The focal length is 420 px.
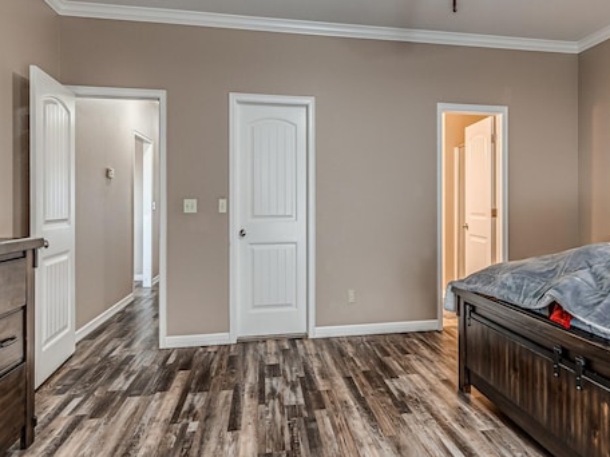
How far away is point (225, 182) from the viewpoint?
142 inches

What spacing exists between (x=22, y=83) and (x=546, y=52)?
4420mm

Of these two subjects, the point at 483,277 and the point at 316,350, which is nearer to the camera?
the point at 483,277

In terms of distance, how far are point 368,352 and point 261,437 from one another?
57.2 inches

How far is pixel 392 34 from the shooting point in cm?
379

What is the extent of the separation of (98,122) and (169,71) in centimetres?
119

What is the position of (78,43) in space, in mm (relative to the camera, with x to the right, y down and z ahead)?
(-1776, -1454, 3496)

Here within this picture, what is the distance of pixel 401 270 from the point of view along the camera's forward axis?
3835mm

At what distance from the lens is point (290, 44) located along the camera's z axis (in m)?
3.70

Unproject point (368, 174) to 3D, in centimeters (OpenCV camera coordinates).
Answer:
(58, -49, 381)

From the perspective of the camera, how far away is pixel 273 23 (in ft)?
11.9

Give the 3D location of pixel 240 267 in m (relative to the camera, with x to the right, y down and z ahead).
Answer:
(-0.56, 0.35, 3.70)

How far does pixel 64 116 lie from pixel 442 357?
131 inches

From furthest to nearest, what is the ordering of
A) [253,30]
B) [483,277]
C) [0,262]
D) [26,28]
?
[253,30]
[26,28]
[483,277]
[0,262]

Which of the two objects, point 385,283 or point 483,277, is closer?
point 483,277

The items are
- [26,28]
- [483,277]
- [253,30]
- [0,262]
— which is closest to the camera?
[0,262]

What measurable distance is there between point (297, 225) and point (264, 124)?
92cm

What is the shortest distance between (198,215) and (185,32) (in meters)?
1.50

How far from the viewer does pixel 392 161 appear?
3.84m

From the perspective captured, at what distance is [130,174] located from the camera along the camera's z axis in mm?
5422

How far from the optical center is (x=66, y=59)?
3.49 metres

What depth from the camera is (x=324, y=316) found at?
12.2ft
